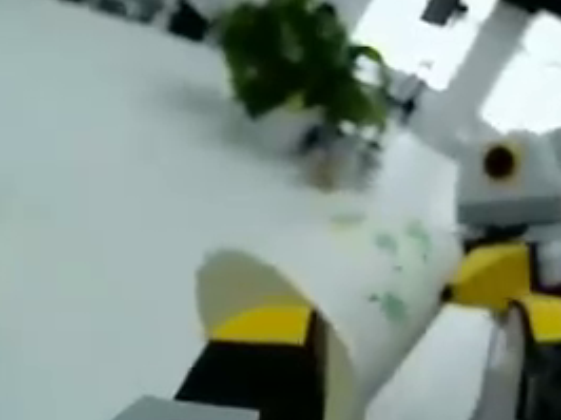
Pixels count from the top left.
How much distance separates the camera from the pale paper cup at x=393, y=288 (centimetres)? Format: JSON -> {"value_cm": 13.1}
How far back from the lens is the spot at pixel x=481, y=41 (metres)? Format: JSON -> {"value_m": 4.585}
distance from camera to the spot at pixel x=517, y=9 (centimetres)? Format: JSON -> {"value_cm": 433.4}
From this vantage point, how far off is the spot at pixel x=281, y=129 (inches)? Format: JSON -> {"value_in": 34.0}
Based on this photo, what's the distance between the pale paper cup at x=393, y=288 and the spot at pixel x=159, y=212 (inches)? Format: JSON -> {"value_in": 16.7}
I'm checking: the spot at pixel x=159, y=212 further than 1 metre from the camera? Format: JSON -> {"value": false}
